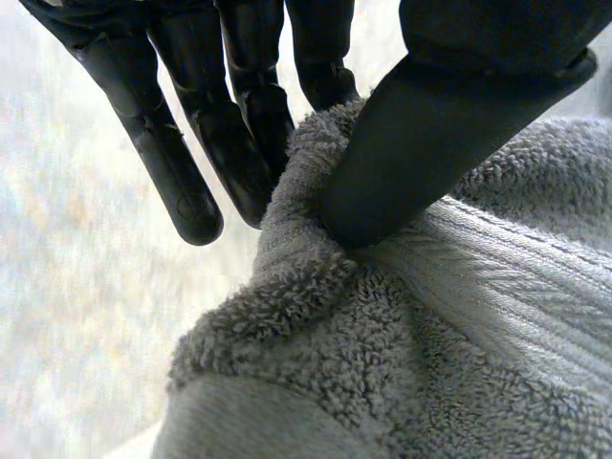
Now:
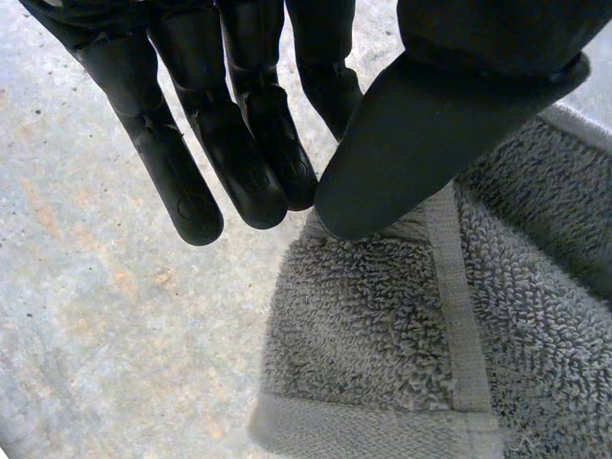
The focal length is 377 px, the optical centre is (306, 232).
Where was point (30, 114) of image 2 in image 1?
out of view
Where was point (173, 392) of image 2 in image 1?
[75, 321]
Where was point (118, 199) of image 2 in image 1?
[36, 122]
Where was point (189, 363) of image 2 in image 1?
[95, 296]
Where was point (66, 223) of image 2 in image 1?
out of view
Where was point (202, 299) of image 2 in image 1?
[116, 235]
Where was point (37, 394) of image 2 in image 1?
out of view
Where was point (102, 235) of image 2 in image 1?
[14, 156]
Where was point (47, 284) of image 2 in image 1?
out of view
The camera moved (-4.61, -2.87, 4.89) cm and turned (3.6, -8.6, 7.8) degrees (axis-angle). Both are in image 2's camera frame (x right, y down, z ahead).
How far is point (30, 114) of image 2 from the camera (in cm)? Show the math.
Same point in image 1: out of view, so can't triangulate
Depth by eye ≈ 60.0 cm
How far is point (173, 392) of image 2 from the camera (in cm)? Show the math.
Same point in image 1: (75, 321)
Lens distortion: small
Without the rotation = (75, 321) rotated by (-3.6, 8.6, -7.8) degrees = (158, 364)
Disparity in y = 364 - 392 = -28 px
Pixels from centre = 364 - 232 = 132 px
Depth = (focal length × move down - pixels from centre × move ahead) / disparity = (377 × (-2.87) - 132 × 4.89) / (-28) = (-1081.99 - 645.48) / (-28) = -1727.47 / (-28) = 61.7 cm
